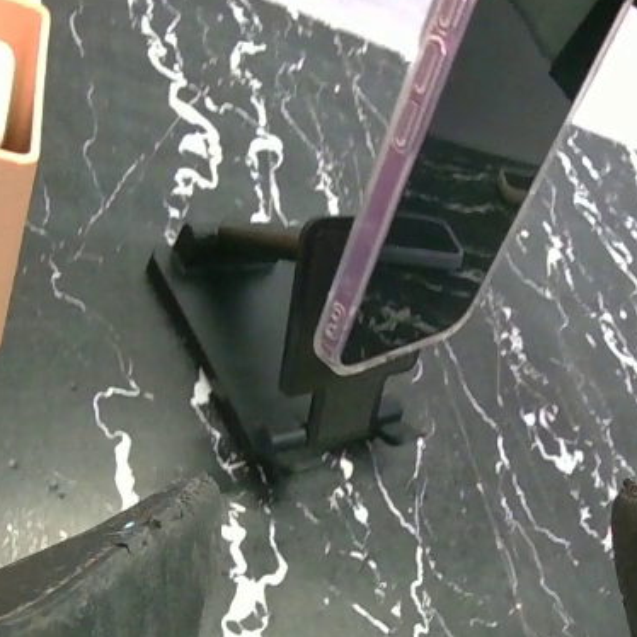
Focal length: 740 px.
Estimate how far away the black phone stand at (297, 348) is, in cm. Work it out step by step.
Actual span ≈ 10.8 cm
Endpoints: (239, 225), (343, 445)
Span in pixels = √((343 - 239)² + (445 - 225)²) = 243 px
Depth = focal length · actual span / span in pixels = 740 · 10.8 / 243 = 32.9 cm
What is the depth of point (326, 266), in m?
0.250
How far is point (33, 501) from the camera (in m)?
0.240
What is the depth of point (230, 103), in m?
0.432
